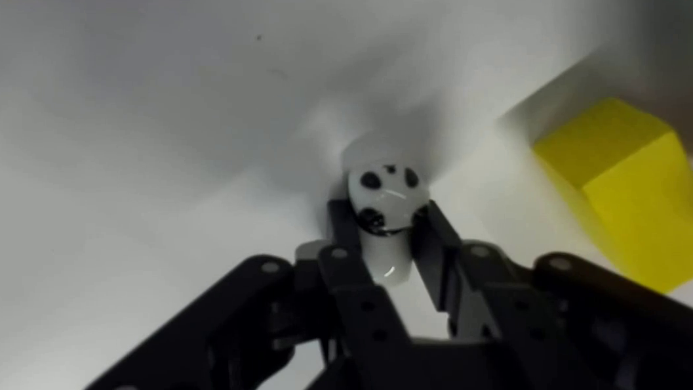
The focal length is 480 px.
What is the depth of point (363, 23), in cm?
14.3
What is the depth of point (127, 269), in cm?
18.1
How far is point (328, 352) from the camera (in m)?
0.115
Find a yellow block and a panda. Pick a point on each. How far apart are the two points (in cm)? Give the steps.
Yellow block: at (636, 192), depth ~ 14.6 cm
Panda: at (390, 192), depth ~ 15.5 cm
Offset across the image ~ 7.3 cm
Depth offset = 15.5 - 14.6 = 0.9 cm
Total distance = sqrt(offset across the image**2 + depth offset**2) = sqrt(7.3**2 + 0.9**2) = 7.4 cm
